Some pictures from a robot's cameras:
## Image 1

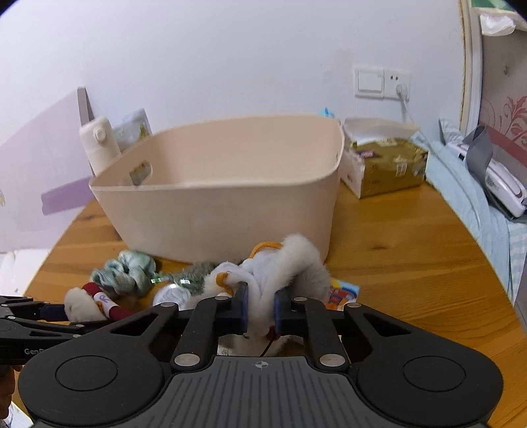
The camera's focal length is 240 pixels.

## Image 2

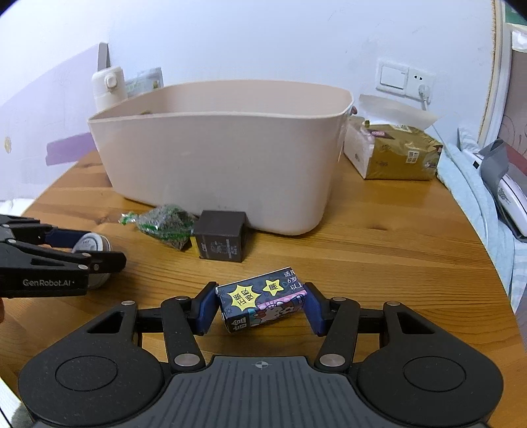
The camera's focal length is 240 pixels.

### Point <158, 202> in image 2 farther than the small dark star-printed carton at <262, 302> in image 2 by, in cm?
12.7 cm

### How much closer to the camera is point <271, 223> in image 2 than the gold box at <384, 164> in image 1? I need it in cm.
9.1 cm

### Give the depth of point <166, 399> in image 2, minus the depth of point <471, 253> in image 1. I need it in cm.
-18.7 cm

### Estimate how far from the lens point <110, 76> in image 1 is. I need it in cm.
50.9 cm

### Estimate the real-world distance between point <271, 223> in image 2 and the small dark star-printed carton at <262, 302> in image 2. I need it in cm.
10.1 cm

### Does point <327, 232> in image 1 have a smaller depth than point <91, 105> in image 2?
Yes

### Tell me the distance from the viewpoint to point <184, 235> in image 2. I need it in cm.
21.0 cm

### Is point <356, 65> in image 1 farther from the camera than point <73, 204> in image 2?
Yes

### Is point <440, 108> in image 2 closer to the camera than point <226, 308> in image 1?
No

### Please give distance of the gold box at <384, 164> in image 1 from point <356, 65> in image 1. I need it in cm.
39.2 cm

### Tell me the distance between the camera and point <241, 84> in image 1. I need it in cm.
55.0 cm

